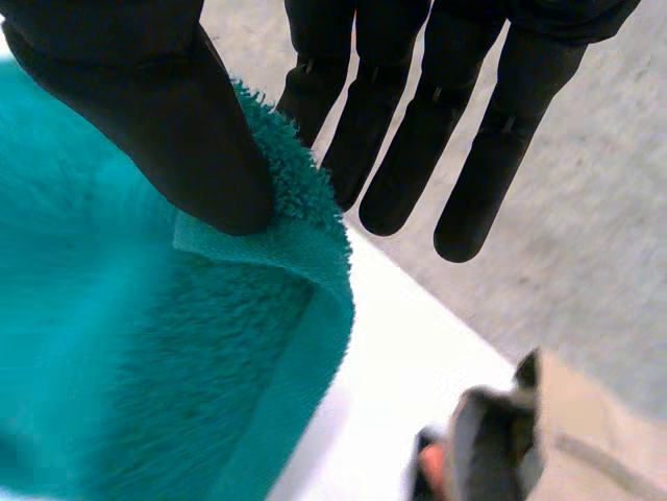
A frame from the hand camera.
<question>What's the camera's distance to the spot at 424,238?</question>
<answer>~60.1 cm</answer>
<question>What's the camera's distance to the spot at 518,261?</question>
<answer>~56.6 cm</answer>
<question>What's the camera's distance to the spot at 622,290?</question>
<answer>~52.2 cm</answer>
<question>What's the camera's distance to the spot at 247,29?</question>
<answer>~65.2 cm</answer>
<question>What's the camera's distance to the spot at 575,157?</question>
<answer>~51.0 cm</answer>
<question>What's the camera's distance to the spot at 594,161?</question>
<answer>~50.2 cm</answer>
